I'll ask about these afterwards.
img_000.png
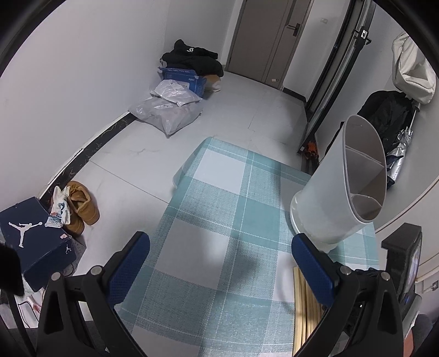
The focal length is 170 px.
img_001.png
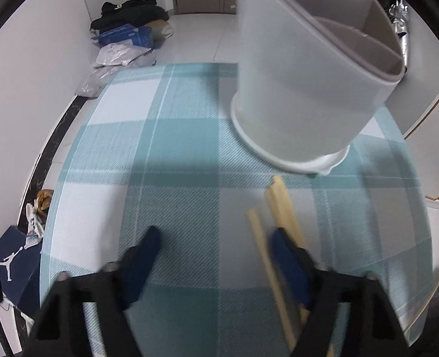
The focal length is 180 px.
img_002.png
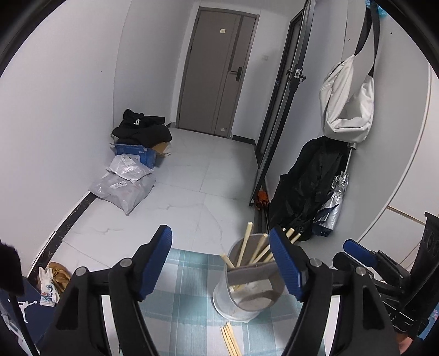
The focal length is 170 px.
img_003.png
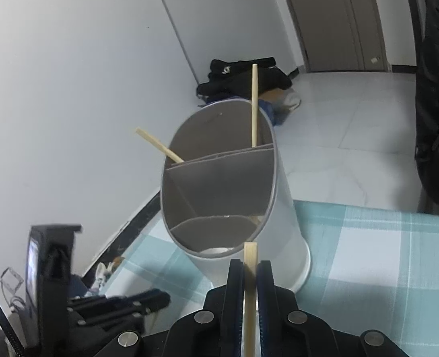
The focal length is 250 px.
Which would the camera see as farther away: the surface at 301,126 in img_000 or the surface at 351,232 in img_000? The surface at 301,126 in img_000.
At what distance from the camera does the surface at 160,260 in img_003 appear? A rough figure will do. Approximately 1 foot.
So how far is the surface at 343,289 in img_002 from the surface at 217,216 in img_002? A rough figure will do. Approximately 4 feet.
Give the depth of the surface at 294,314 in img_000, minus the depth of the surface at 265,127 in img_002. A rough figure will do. -6 feet.
